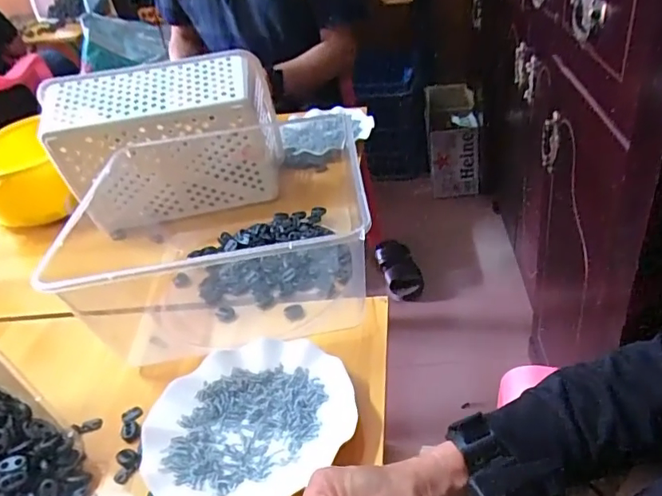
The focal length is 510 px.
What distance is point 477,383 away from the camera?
3.553 ft

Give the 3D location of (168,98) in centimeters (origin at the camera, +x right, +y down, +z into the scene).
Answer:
(-20.8, -19.5, 73.2)

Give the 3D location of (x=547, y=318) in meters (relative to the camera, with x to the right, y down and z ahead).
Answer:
(0.437, 0.141, 0.971)

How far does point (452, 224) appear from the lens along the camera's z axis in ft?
5.038

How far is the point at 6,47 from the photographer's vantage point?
1779 millimetres

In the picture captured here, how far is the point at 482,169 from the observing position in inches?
65.88

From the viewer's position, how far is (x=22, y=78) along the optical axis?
5.556 ft

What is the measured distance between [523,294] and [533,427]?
3.197ft

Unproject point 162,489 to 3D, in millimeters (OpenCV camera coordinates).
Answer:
(-134, 197, 430)

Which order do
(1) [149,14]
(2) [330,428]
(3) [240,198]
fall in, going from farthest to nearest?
(1) [149,14] → (3) [240,198] → (2) [330,428]

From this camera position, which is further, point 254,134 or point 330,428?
point 254,134

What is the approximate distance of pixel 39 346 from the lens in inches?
31.06

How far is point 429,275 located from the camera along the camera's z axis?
1357 mm

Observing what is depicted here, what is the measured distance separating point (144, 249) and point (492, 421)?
0.587 m

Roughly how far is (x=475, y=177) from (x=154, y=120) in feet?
3.929

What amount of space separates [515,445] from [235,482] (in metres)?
0.234

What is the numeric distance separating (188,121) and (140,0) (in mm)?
1080

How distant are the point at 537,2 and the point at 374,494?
0.864 meters

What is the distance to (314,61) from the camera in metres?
1.269

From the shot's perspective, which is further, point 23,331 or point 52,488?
point 23,331

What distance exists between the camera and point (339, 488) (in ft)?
1.095

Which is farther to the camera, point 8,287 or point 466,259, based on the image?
point 466,259

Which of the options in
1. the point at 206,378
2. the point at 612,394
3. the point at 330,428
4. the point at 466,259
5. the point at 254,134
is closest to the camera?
the point at 612,394
